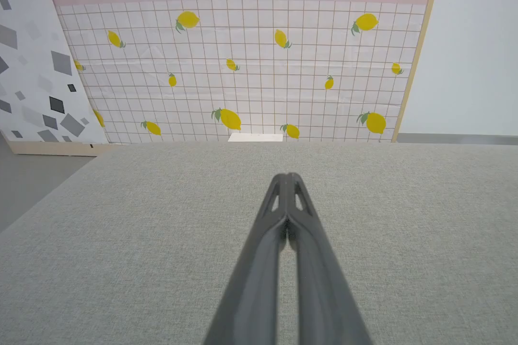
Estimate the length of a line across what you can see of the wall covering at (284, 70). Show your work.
True size ≈ 122.3 cm
Endpoints: (79, 71), (409, 70)
Apparent size = √((409 - 79)² + (71 - 70)²) = 330 px
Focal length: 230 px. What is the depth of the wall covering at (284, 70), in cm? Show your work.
Distance = focal length · true size / apparent size = 230 · 122.3 / 330 = 85.2 cm
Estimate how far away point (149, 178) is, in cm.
34.8
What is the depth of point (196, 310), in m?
0.20
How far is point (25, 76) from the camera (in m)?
0.85
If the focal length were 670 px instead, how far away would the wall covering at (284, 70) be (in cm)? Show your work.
Distance = focal length · true size / apparent size = 670 · 122.3 / 330 = 248.3 cm
